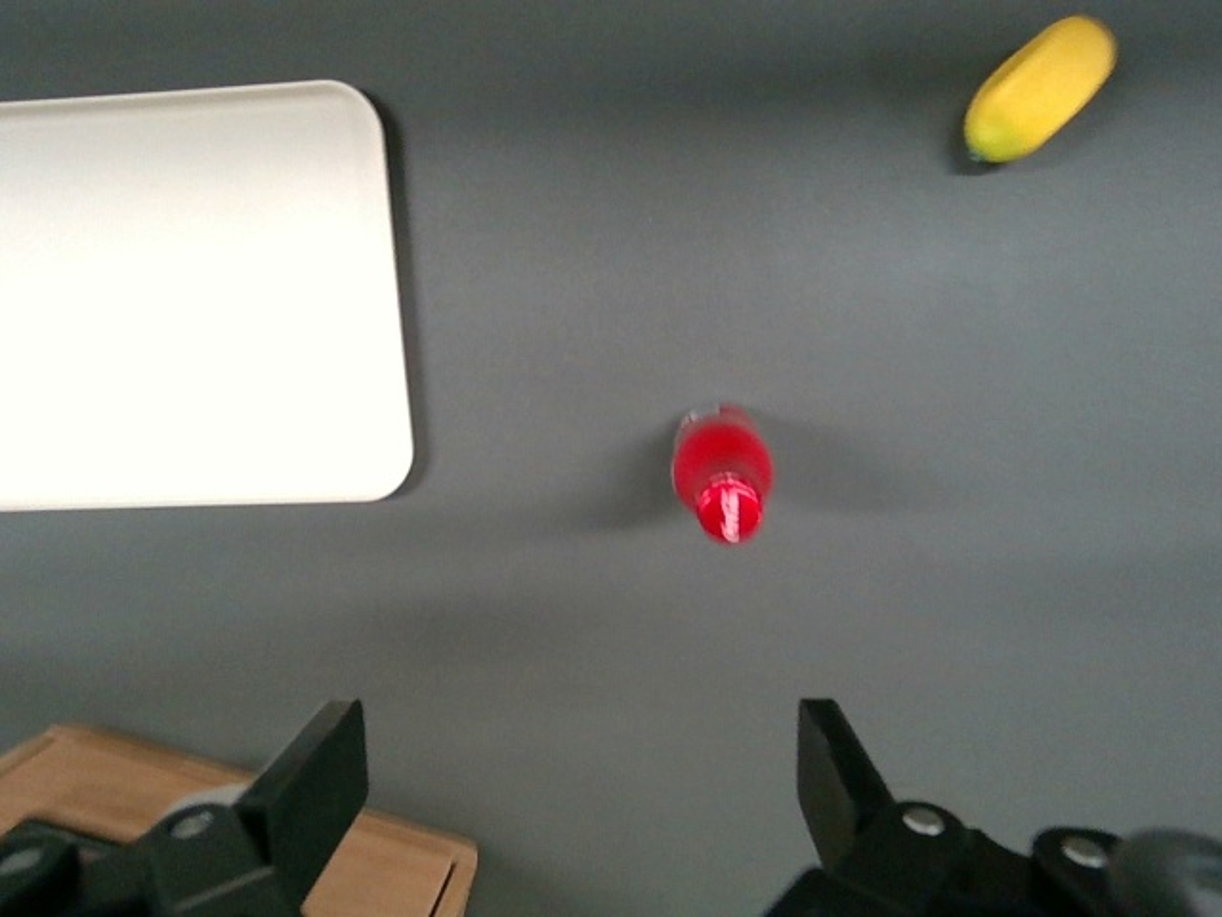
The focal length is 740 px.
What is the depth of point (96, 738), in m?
0.548
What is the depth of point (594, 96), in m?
0.450
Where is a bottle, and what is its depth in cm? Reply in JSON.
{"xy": [726, 474], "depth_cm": 31.7}
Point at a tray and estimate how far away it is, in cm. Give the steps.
Position in the image: (191, 295)
Edge pixels: (198, 91), (210, 506)
Size in pixels = √((210 - 198)² + (506 - 91)²) = 415 px
Physical size ≈ 27.2 cm
Depth = focal length × physical size / size in pixels = 740 × 27.2 / 415 = 48.5 cm
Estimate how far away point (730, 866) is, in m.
0.540
